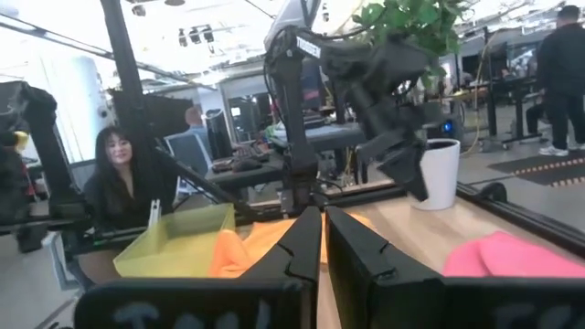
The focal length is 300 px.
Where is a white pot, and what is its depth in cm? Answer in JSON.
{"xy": [440, 163], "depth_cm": 61.5}
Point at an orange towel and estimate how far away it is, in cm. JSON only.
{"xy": [239, 254], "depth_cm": 51.6}
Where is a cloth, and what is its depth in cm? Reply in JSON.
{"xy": [498, 255], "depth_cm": 41.3}
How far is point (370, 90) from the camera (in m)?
0.439
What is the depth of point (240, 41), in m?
4.477
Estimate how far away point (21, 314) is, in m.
2.011
